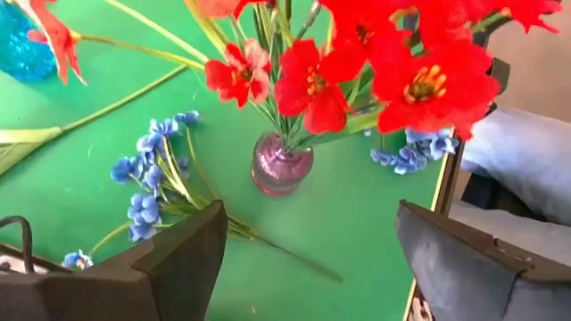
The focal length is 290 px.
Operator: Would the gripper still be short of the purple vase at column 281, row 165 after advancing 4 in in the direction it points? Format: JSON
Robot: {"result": true}
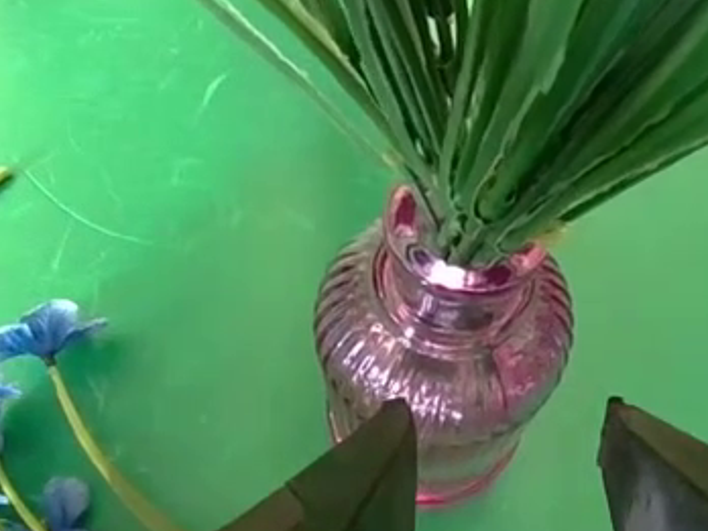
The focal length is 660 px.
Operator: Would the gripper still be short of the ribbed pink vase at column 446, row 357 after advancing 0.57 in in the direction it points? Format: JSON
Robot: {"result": true}
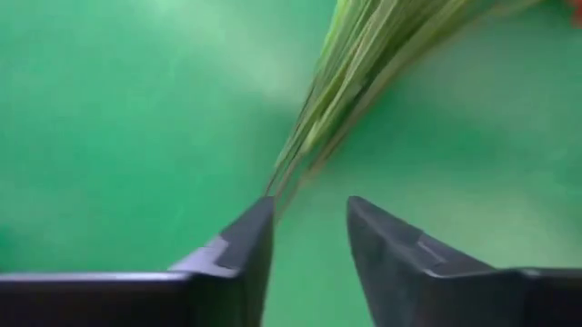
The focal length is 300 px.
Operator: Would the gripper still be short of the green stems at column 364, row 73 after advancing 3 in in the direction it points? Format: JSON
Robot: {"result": false}
